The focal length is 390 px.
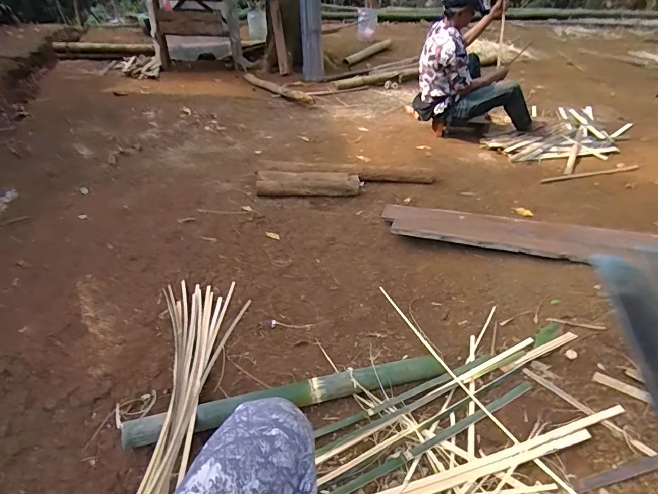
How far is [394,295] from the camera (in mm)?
1285

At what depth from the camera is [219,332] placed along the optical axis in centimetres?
112.7

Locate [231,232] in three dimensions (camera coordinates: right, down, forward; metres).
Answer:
(-0.400, -0.061, 1.602)

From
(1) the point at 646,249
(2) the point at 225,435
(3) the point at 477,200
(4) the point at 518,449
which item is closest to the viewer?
(2) the point at 225,435

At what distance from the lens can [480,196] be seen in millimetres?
1860

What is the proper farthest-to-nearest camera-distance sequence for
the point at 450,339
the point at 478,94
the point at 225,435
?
the point at 478,94
the point at 450,339
the point at 225,435

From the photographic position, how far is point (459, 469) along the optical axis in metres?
0.811

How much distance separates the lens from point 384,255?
145.6 centimetres

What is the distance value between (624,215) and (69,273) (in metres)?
2.388

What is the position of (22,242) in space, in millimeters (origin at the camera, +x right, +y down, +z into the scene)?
(-1375, -19, 1756)

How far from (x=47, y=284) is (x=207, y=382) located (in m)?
0.863

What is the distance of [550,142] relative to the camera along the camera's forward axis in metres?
2.443

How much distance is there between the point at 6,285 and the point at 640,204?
2764 millimetres

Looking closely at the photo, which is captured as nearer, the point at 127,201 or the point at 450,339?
the point at 450,339

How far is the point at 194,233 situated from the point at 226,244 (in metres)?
0.149

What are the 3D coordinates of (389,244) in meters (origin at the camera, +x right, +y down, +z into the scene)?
(0.234, -0.009, 1.519)

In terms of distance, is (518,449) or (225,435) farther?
(518,449)

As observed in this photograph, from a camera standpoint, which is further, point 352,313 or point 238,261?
point 238,261

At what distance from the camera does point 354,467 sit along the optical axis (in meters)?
0.814

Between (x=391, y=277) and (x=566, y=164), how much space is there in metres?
1.584

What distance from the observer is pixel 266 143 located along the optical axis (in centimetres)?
251.4

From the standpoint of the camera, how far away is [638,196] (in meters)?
1.994

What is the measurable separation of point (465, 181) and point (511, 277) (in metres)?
0.806
